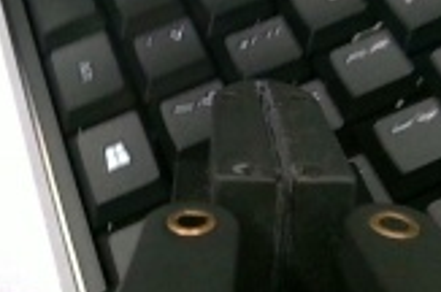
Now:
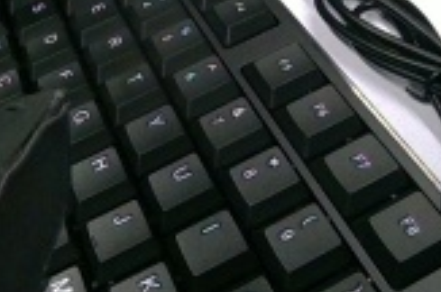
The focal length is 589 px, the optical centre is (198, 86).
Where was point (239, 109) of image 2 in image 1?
out of view
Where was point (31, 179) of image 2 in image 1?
on the gripper
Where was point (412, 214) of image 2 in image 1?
out of view
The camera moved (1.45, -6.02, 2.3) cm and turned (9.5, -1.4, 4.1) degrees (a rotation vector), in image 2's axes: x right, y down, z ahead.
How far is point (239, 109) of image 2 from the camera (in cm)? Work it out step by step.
In image 1: out of view, so can't triangulate
Depth by eye ≈ 16.0 cm
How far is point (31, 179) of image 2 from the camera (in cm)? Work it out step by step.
In image 1: it moves with the camera, so can't triangulate
Depth by eye ≈ 7.5 cm
